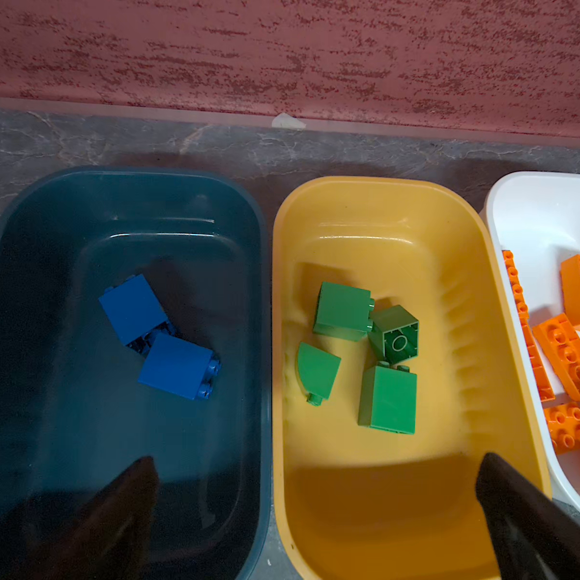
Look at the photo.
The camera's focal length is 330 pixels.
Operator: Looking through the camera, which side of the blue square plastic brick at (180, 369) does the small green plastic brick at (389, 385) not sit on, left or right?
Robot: Left.
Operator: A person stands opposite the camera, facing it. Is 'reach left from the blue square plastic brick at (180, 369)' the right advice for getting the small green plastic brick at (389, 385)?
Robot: Yes.
